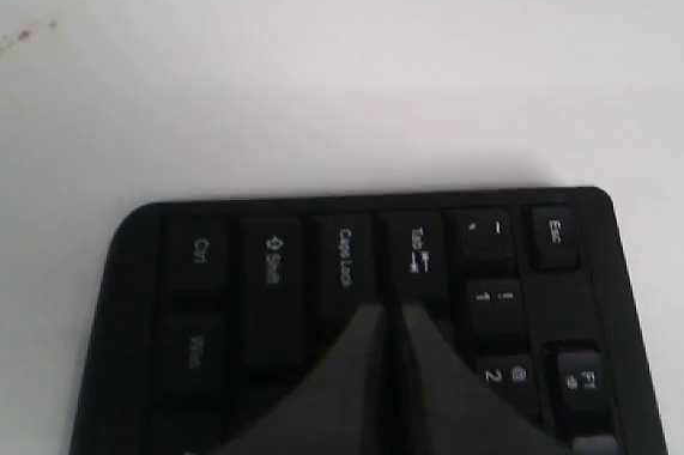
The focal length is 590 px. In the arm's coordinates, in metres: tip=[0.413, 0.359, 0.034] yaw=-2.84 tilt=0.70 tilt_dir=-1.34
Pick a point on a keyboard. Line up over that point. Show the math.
Keyboard: at (228, 295)
Going straight down, the gripper lands at: (374, 387)
Offset right in the image ≈ -0.039 m
Offset up in the image ≈ 0.022 m
Image right, in the arm's axes = (cos(yaw), sin(yaw)) = (cos(-2.84), sin(-2.84)) = (-0.955, -0.297)
Image up, in the arm's axes = (-sin(yaw), cos(yaw)) = (0.297, -0.955)
Move = offset right · image right + offset up · image up = -0.039 · (-0.955, -0.297) + 0.022 · (0.297, -0.955) = (0.044, -0.009) m
Goal = tip + move = (0.413, 0.359) + (0.044, -0.009) = (0.457, 0.350) m
Distance to move = √(0.044² + (-0.009)²) = 0.045 m
Lined up to begin with (within 0.02 m)? 0.045 ≥ 0.02, so no
